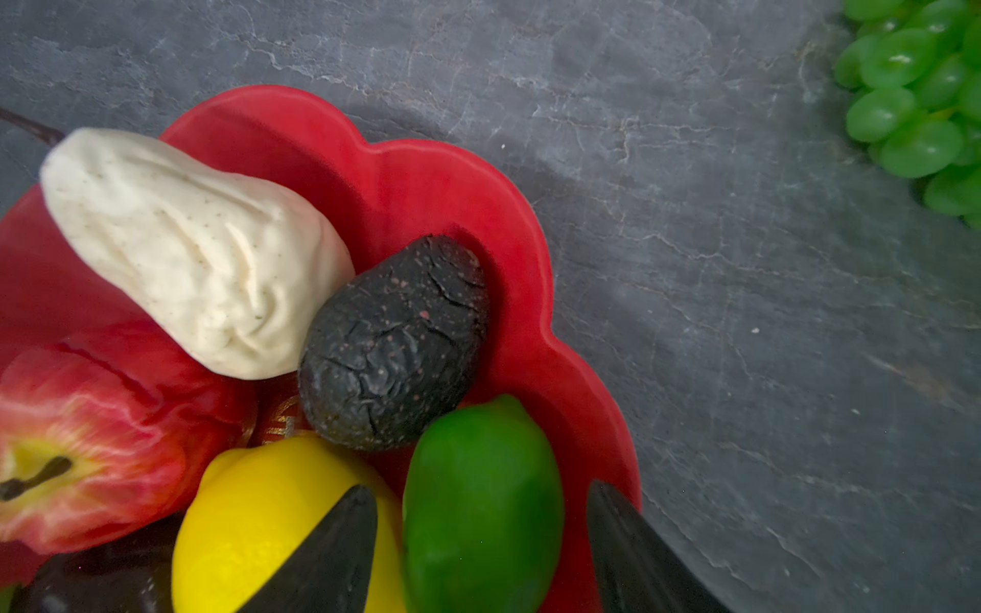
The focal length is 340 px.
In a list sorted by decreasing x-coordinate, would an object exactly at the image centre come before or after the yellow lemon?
before

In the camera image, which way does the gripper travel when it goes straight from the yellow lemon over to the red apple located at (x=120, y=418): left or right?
left

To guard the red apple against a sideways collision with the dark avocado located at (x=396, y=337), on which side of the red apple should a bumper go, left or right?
right

